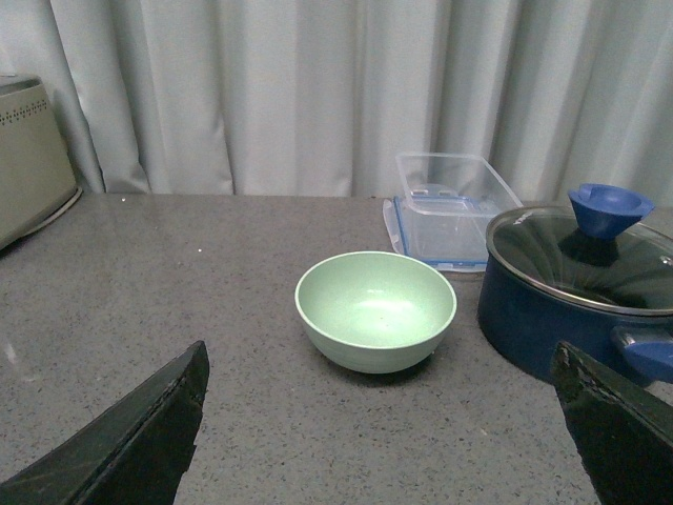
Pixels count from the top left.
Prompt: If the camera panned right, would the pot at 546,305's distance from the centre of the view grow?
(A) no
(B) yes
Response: (A)

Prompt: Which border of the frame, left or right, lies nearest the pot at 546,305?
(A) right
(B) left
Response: (A)

